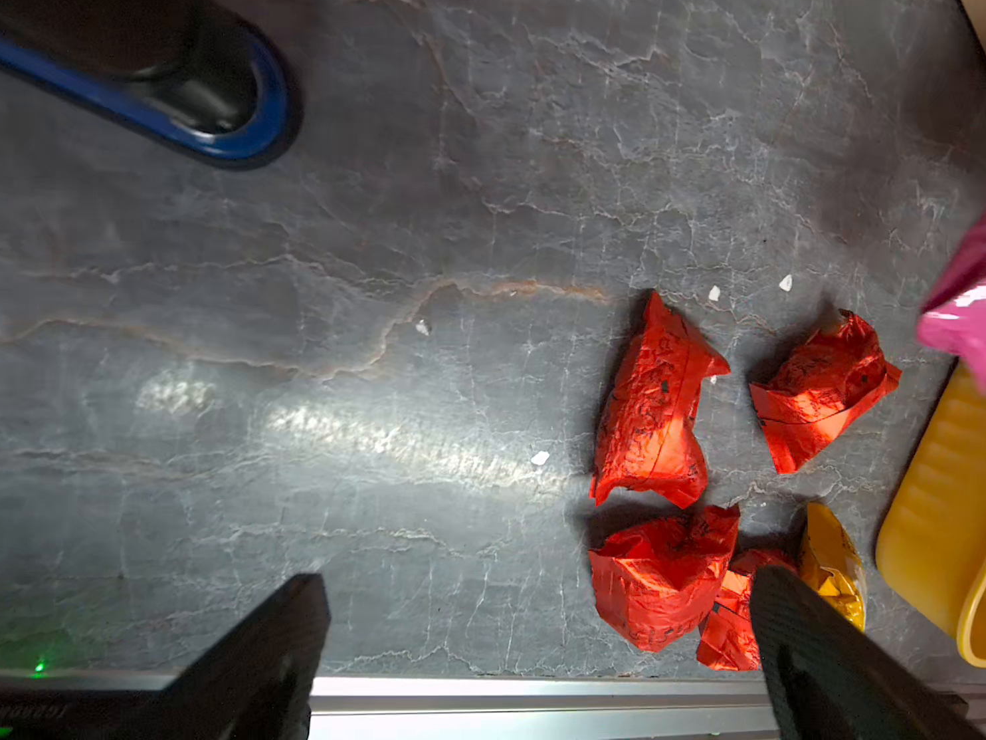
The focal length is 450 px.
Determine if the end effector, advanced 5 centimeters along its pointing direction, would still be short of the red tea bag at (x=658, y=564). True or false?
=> True.
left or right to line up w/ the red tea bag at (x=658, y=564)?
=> Right.
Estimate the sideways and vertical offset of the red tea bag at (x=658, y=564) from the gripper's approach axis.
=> 5.6 centimeters right / 9.7 centimeters down.
